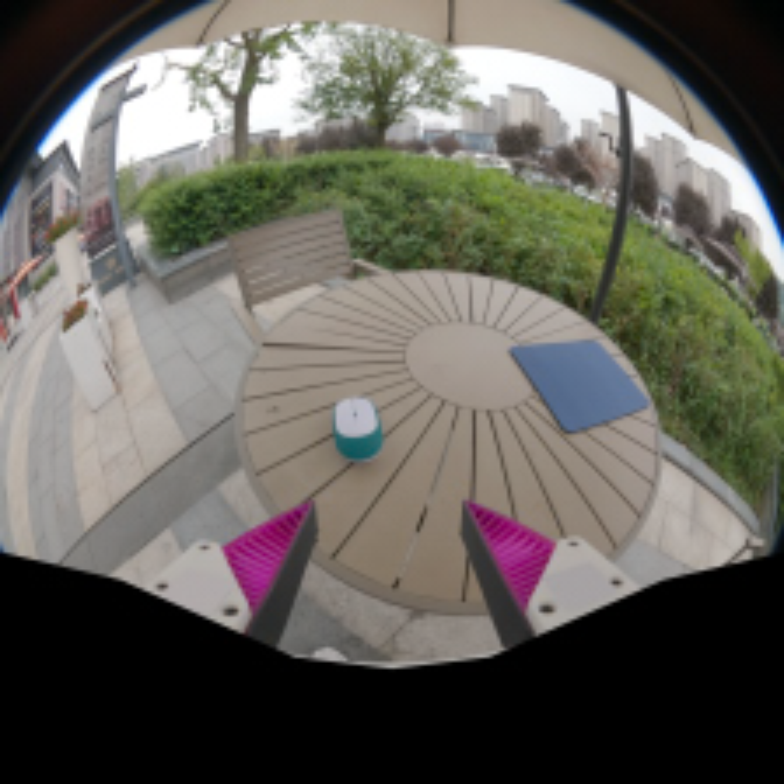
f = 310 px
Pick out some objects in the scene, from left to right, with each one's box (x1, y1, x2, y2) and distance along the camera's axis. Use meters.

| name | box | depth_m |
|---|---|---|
| wooden bench | [228, 210, 385, 343] | 0.976 |
| teal and white mouse | [332, 399, 382, 462] | 0.374 |
| blue mouse pad | [511, 340, 648, 434] | 0.470 |

